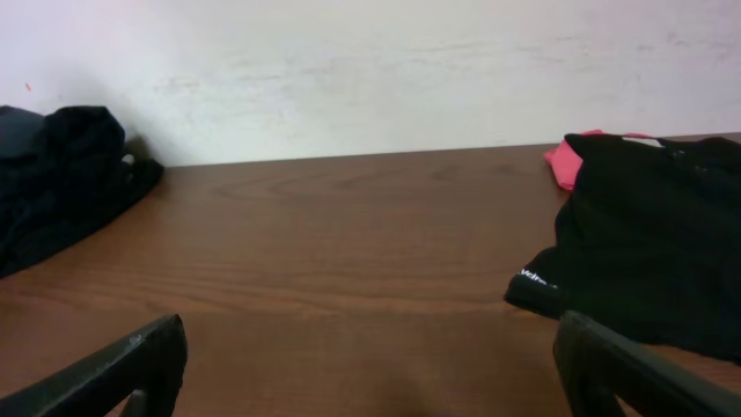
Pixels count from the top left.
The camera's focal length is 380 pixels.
the fabric at pixel (639, 268) left-right offset = 23.1 cm right
measured depth of the fabric at pixel (639, 268) = 31.7 cm
